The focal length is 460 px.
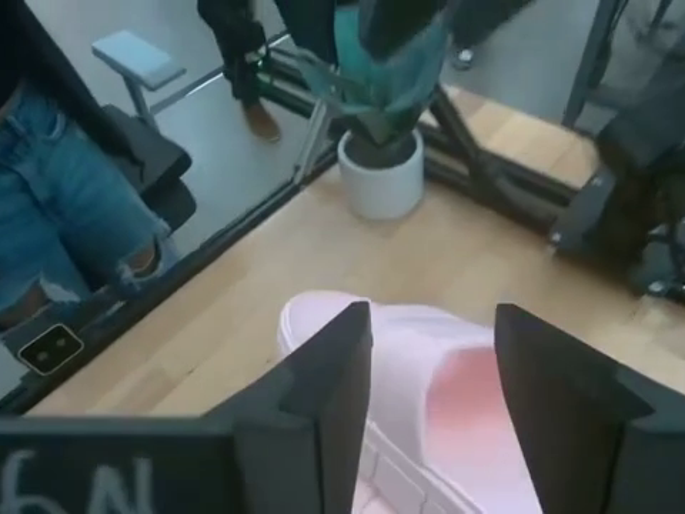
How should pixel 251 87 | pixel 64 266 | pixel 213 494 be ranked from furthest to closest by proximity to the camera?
pixel 64 266 → pixel 251 87 → pixel 213 494

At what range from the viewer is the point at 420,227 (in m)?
0.543

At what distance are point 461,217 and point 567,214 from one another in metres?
0.118

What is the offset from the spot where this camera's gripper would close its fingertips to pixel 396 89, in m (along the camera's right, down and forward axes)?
(0.030, -0.173, 0.318)

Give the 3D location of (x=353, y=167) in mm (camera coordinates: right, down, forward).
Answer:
(13, -99, 516)

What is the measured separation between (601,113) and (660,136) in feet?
5.541

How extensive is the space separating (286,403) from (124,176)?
1033 millimetres

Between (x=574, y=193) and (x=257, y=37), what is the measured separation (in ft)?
1.697

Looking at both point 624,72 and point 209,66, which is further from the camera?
point 209,66

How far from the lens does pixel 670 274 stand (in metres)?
0.434

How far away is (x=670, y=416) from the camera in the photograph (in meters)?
0.057

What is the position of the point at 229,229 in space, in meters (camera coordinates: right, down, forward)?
(-0.135, -0.034, 0.571)

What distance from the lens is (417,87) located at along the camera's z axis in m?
0.424

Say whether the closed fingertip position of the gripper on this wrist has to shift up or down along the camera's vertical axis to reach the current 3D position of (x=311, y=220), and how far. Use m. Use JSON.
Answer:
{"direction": "up", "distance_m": 0.062}

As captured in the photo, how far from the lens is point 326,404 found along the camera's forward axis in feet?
0.214

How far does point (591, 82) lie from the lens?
1.738m

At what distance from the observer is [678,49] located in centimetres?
192.9

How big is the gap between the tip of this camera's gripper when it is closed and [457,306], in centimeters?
37.8

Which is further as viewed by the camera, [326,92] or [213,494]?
[326,92]

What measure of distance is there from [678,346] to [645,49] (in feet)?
6.969

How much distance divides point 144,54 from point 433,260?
87.3cm

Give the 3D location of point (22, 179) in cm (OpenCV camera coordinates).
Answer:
(-51.2, -12.5, 78.3)

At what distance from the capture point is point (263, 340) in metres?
0.475

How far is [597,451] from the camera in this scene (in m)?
0.063

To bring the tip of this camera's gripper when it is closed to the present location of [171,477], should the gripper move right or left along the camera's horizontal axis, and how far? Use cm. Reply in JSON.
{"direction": "left", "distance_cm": 3.3}

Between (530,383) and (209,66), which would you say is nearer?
(530,383)

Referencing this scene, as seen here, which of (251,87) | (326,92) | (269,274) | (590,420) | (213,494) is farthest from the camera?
(251,87)
